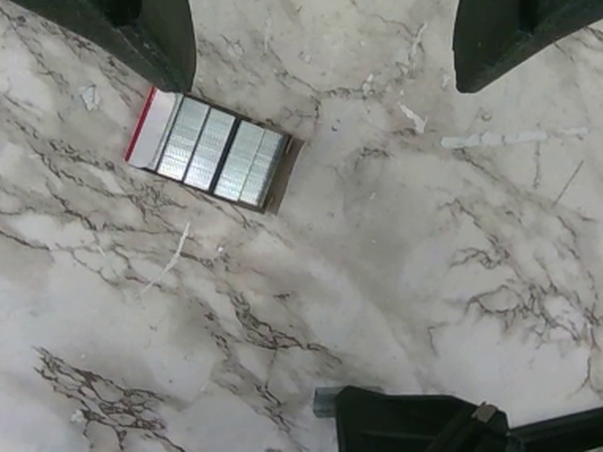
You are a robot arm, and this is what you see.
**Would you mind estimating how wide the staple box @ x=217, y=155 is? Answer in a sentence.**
I'd say 1.5 inches.

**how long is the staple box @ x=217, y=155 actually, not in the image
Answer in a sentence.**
It's 2.9 inches long.

